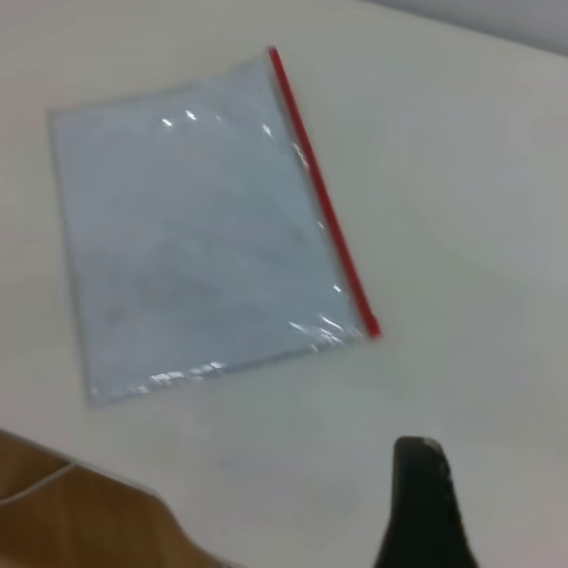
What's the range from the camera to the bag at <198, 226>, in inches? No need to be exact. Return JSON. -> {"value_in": 26}
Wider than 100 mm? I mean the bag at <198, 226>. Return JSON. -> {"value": true}
